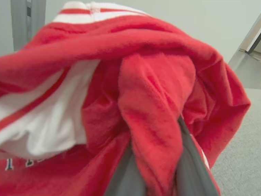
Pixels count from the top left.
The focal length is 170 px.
The clothing @ (90, 74) vs the spot at (186, 23): is the first one farther from the camera? -> No.
Camera distance of the spot at (68, 123)? [centimeters] -> 9
is the spot at (26, 35) behind the spot at (92, 117) depth-wise -> Yes.
how far away is the spot at (213, 31) from the camera in this shot
[centimeters] -> 76
The spot at (46, 7) or the spot at (91, 107): which one is nearer the camera? -> spot at (91, 107)
What's the length of the vector from the spot at (213, 31) to the clothing @ (90, 74)? [centimeters] -> 85
